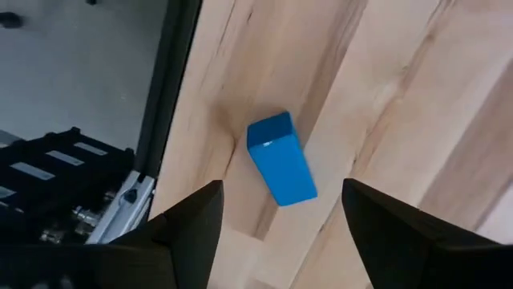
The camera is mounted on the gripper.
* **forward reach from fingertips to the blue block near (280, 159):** 5 cm
